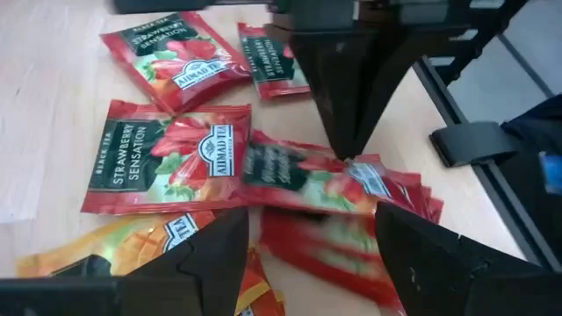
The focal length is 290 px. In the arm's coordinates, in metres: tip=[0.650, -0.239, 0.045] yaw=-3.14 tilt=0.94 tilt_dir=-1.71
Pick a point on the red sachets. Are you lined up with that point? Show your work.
Red sachets: at (334, 179)
Going straight down, the gripper lands at: (295, 233)
Gap right in the image ≈ 0.015 m
Gap up in the image ≈ 0.021 m
Image right, in the arm's axes = (cos(yaw), sin(yaw)) = (cos(-3.14), sin(-3.14)) = (-1.000, -0.002)
Image up, in the arm's axes = (-sin(yaw), cos(yaw)) = (0.002, -1.000)
Move = gap right × image right + gap up × image up = 0.015 × (-1.000, -0.002) + 0.021 × (0.002, -1.000) = (-0.015, -0.021) m
Goal = tip + move = (0.650, -0.239) + (-0.015, -0.021) = (0.635, -0.260) m
Distance to move = √((-0.015)² + (-0.021)²) = 0.026 m
Lined up (within 0.02 m)? 0.026 ≥ 0.02, so no
